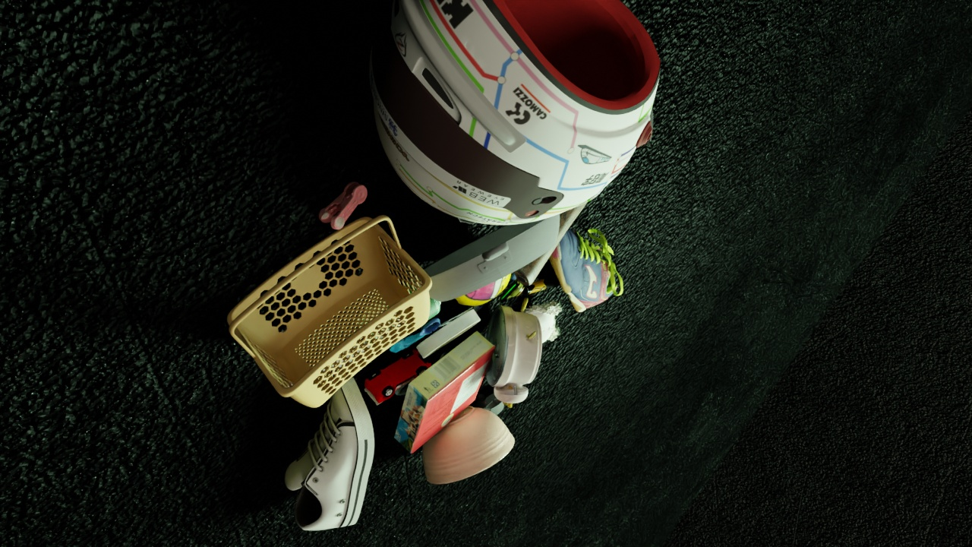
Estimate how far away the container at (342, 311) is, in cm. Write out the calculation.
Edge pixels: (260, 369), (407, 253)
Actual span across the line of sight: about 19.2 cm
Apparent span = sqrt((407 - 260)^2 + (369 - 253)^2) = 187 px
Focal length: about 700 px
Depth = focal length * actual span / apparent span = 700 * 19.2 / 187 = 71.9 cm
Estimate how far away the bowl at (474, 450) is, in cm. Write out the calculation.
Edge pixels: (426, 478), (503, 421)
Actual span across the line of sight: about 14.9 cm
Apparent span = sqrt((503 - 426)^2 + (478 - 421)^2) = 96 px
Depth = focal length * actual span / apparent span = 700 * 14.9 / 96 = 108.6 cm
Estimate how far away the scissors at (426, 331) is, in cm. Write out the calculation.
Edge pixels: (396, 353), (461, 313)
Actual span across the line of sight: about 10.2 cm
Apparent span = sqrt((461 - 396)^2 + (353 - 313)^2) = 76 px
Depth = focal length * actual span / apparent span = 700 * 10.2 / 76 = 93.9 cm
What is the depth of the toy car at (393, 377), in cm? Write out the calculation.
Edge pixels: (367, 395), (422, 359)
Actual span across the line of sight: about 8.9 cm
Apparent span = sqrt((422 - 367)^2 + (395 - 359)^2) = 66 px
Depth = focal length * actual span / apparent span = 700 * 8.9 / 66 = 94.4 cm
